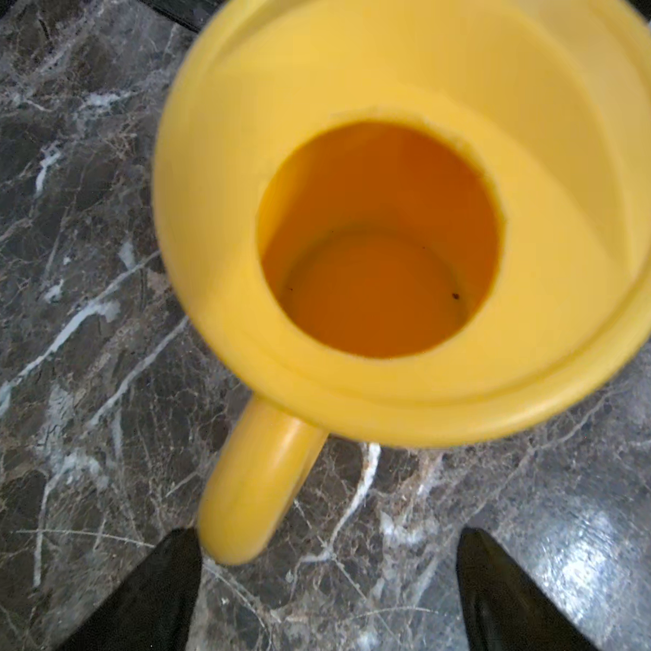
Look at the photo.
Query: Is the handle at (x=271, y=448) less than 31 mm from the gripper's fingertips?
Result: No.
